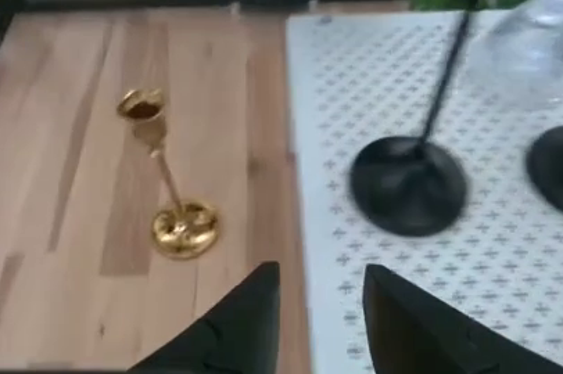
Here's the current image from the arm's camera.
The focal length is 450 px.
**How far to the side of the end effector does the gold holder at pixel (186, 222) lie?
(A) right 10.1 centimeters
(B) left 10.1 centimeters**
(B)

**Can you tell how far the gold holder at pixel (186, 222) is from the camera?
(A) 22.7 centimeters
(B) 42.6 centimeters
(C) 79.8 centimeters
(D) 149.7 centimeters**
(B)

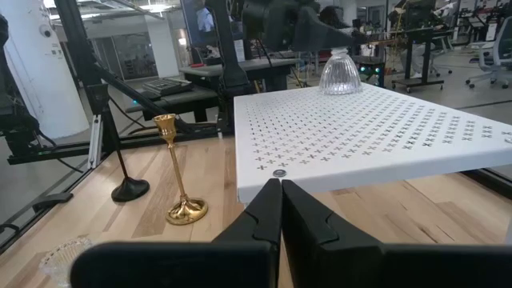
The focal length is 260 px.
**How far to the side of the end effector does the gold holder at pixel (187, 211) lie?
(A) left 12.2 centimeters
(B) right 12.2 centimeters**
(A)

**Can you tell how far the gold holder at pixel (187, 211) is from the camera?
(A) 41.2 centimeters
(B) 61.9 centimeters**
(A)

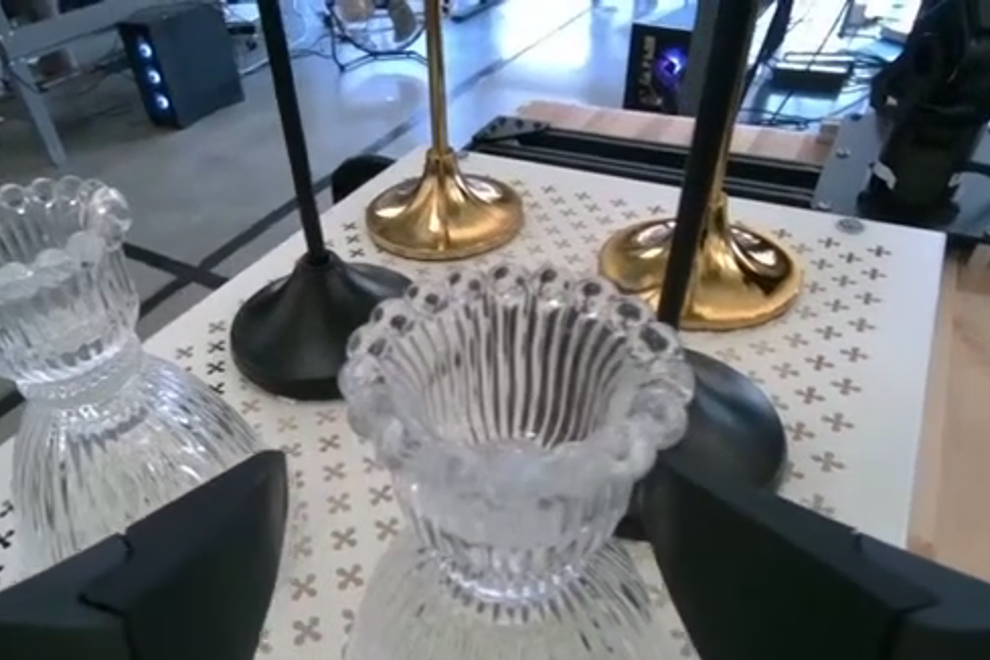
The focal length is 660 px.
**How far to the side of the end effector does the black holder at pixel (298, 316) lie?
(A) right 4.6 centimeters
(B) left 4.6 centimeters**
(B)

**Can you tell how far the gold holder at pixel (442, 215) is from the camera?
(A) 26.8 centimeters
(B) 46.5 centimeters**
(A)

